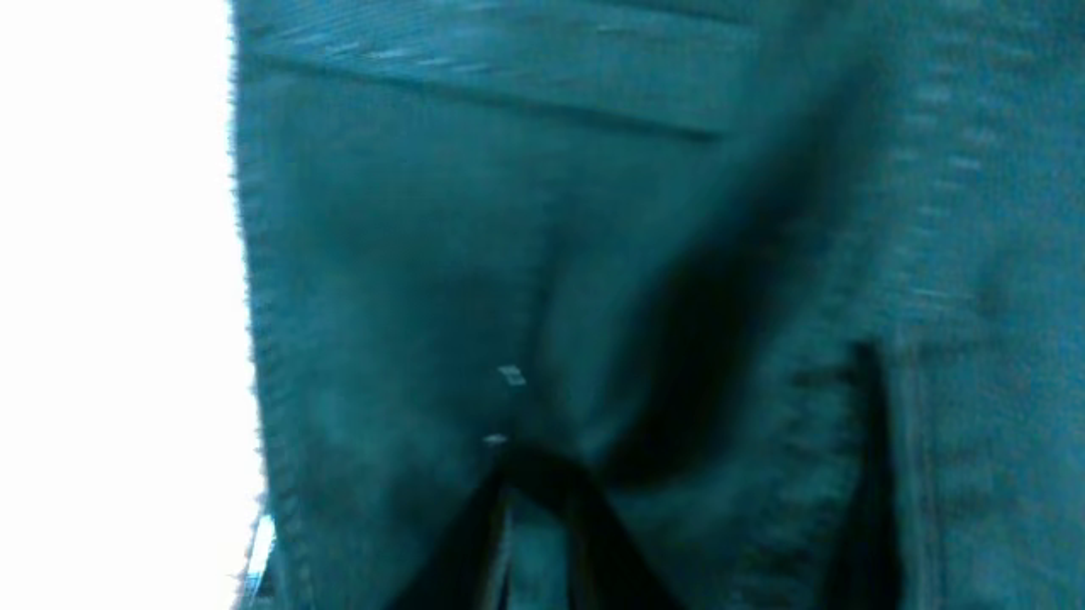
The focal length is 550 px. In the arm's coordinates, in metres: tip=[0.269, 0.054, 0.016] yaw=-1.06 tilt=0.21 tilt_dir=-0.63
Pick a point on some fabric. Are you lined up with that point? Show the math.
Fabric: at (600, 204)
Spot straight below the gripper: (519, 435)
Offset right in the image: about 0.017 m
Offset up in the image: about 0.047 m
Image right, in the arm's axes = (cos(yaw), sin(yaw)) = (cos(-1.06), sin(-1.06)) = (0.489, -0.872)
Image up, in the arm's axes = (-sin(yaw), cos(yaw)) = (0.872, 0.489)
Move = offset right * image right + offset up * image up = 0.017 * (0.489, -0.872) + 0.047 * (0.872, 0.489) = (0.049, 0.008) m
New position = tip + move = (0.269, 0.054) + (0.049, 0.008) = (0.318, 0.062) m
Length of the move = sqrt(0.049^2 + 0.008^2) = 0.050 m
Lined up (within 0.02 m)? 0.050 >= 0.02, so no
